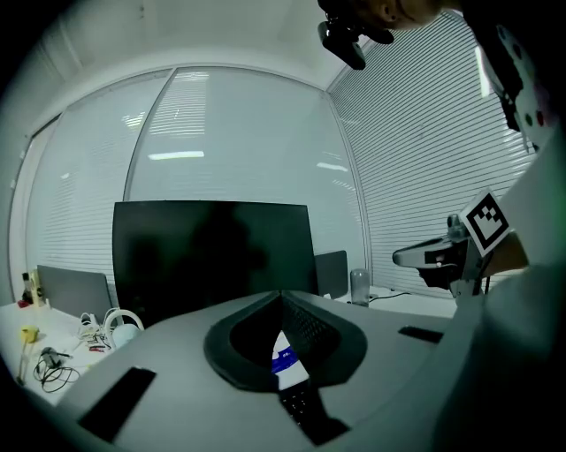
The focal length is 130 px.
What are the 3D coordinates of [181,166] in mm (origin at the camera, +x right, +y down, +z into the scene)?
(-435, -260, 475)

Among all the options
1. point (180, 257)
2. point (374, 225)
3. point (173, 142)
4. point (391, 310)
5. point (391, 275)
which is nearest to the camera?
point (180, 257)

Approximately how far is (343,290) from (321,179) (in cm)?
62.4

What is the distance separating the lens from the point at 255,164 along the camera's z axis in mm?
592

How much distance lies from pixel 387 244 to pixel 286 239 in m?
0.639

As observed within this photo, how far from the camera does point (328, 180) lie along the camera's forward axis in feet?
2.416

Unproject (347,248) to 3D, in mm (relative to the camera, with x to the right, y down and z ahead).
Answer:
(386, 135, 726)

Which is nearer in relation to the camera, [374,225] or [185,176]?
[185,176]

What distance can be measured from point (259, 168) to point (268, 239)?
1.225ft

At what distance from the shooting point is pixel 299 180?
665 millimetres

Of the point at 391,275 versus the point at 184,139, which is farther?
the point at 391,275

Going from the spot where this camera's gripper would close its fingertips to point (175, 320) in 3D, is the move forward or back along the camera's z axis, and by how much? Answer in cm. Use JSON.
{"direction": "back", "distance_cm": 6.1}

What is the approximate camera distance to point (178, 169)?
0.468 m

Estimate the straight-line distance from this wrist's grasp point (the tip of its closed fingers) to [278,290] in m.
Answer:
0.324

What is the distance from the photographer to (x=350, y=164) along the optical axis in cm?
83.2

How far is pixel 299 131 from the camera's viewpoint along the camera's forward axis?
0.713 metres

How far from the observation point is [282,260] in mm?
422

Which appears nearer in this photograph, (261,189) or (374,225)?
(261,189)

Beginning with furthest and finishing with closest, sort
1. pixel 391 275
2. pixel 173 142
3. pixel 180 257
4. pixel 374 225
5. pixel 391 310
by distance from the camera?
pixel 374 225 > pixel 391 275 > pixel 173 142 > pixel 391 310 > pixel 180 257

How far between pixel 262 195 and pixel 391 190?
0.710 metres

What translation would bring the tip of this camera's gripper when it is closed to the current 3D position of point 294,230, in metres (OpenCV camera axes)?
(0.041, -0.034, 0.359)

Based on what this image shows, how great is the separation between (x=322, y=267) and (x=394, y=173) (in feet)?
2.155

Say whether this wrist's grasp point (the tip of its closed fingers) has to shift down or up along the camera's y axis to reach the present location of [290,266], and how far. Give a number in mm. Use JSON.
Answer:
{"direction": "down", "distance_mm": 84}

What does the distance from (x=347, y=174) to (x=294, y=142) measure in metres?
0.407

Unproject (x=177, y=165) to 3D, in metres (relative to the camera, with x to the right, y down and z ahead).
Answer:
(-0.456, -0.265, 0.468)

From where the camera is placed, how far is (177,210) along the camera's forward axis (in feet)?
0.946

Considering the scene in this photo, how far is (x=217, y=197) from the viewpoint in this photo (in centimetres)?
51.9
